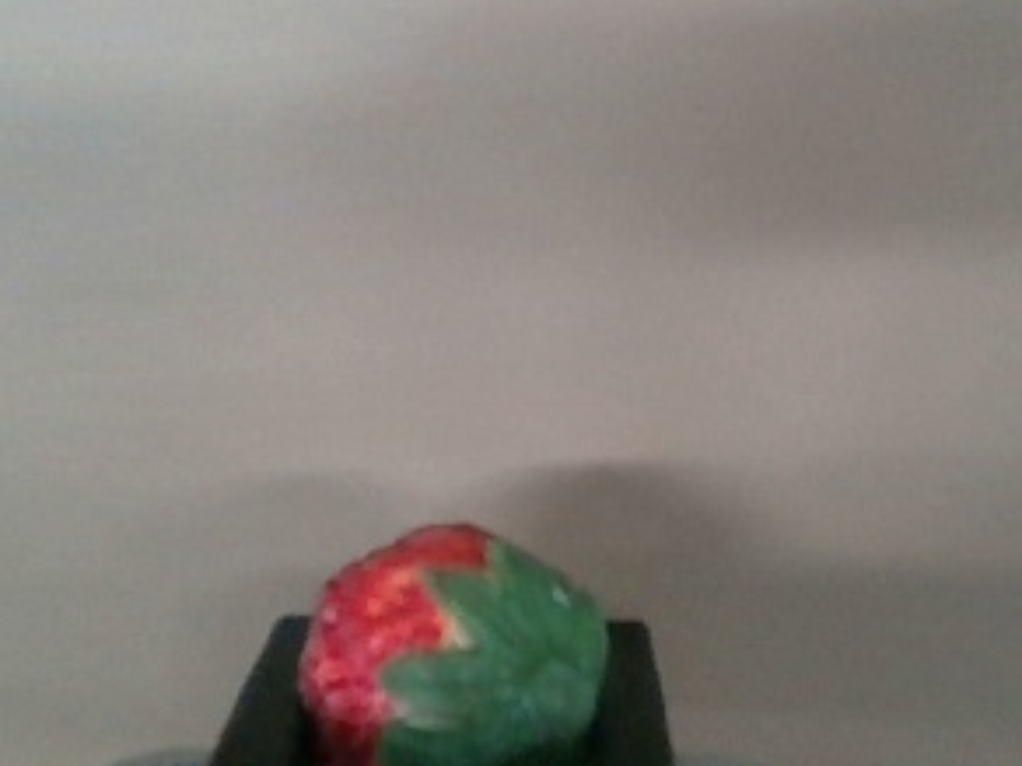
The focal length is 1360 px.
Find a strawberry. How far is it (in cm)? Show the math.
Pixel: (453, 659)
Endpoints: (302, 656), (593, 718)
Size in the image = sqrt((593 - 302)**2 + (718 - 656)**2) = 298 px
Actual size ~ 2.9 cm
Distance from the camera = focal length * actual size / size in the image = 1360 * 2.9 / 298 = 13.2 cm
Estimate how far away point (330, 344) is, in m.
0.18
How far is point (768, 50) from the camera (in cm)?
16.2
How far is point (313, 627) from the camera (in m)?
0.14
